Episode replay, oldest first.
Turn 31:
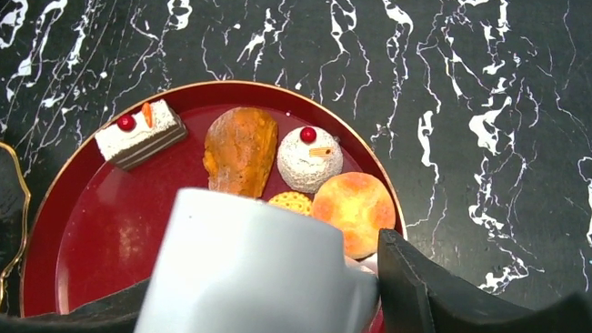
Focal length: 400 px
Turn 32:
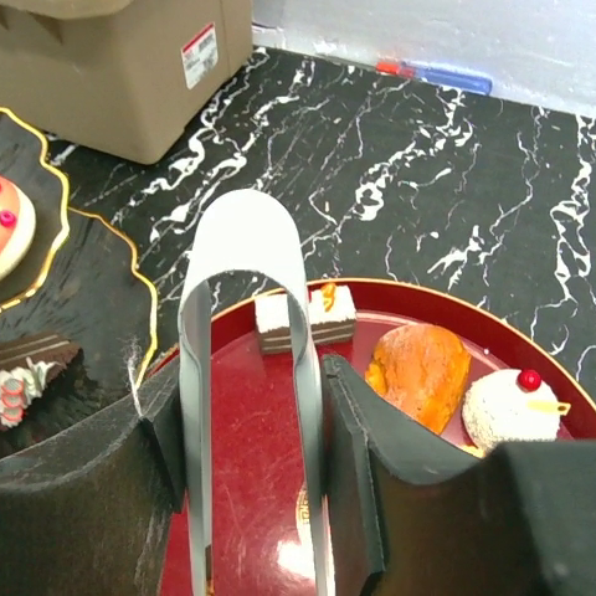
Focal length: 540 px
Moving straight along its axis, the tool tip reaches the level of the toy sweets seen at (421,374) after 95 millimeters.
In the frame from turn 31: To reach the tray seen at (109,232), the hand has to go left.
